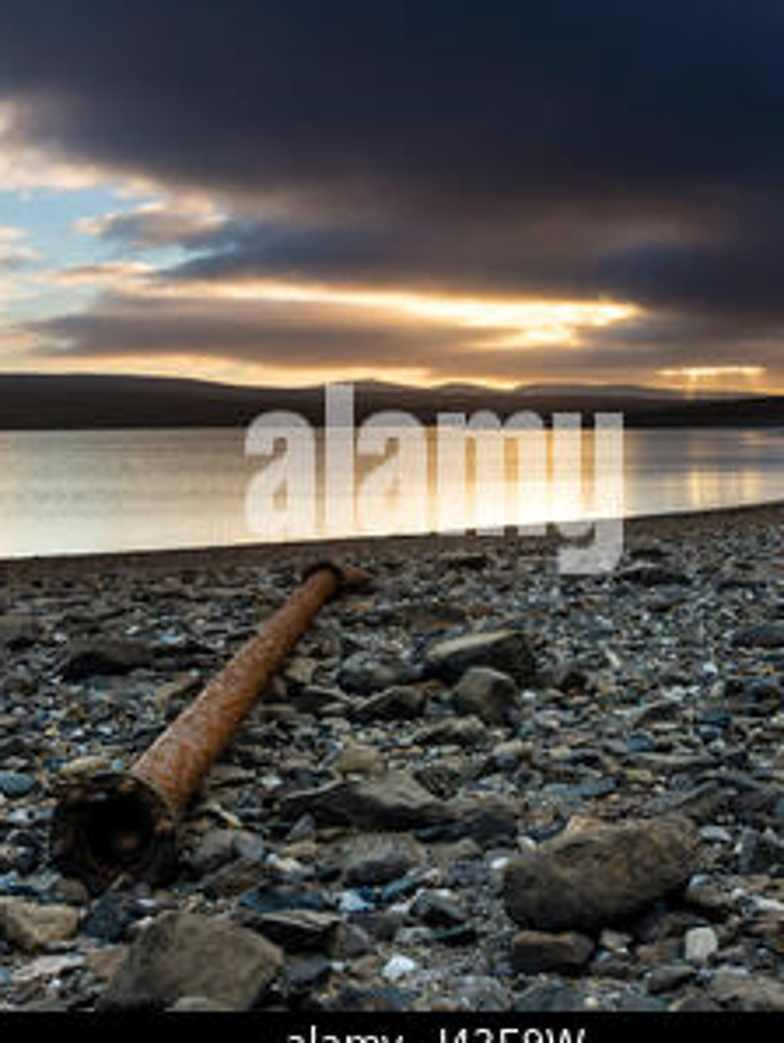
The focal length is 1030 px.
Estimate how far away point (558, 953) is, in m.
4.28
